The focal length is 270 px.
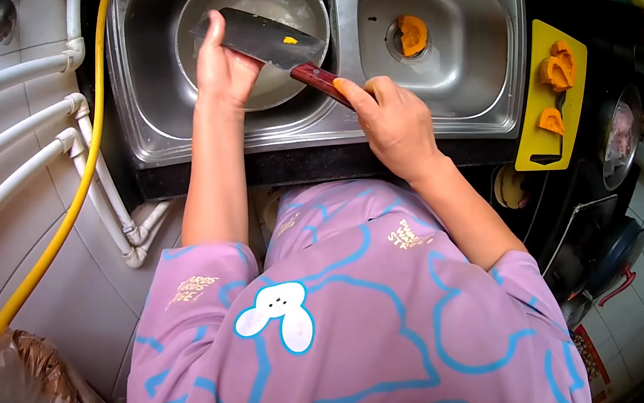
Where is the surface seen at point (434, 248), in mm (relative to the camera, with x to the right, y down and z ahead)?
(116, 49, 254)

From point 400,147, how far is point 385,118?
1.52 inches

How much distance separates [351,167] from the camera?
17.22 inches

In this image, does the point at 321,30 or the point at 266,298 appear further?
the point at 321,30

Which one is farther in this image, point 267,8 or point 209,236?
point 267,8

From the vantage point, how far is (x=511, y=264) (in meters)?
0.25

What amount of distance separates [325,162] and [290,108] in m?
0.12

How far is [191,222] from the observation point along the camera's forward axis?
0.31 metres

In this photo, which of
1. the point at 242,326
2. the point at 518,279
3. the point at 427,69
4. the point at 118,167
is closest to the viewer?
the point at 242,326

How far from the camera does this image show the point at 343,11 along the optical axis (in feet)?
1.04

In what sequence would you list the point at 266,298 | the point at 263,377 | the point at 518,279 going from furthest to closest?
the point at 518,279, the point at 266,298, the point at 263,377

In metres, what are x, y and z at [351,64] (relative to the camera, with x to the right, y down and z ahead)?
(0.046, -0.205, 0.361)

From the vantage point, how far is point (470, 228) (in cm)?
28.9

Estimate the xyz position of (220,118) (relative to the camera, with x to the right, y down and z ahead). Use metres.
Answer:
(-0.118, -0.096, 0.282)

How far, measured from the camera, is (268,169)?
1.437ft

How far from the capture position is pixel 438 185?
29.9 centimetres

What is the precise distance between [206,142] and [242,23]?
19.1 centimetres

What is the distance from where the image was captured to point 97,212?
31.0 centimetres

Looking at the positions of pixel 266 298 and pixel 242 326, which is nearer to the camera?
pixel 242 326

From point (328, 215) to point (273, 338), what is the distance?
24.5 cm

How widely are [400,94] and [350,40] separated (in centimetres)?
14.3

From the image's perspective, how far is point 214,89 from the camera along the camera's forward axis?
271 mm

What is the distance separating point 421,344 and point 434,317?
2.4 centimetres
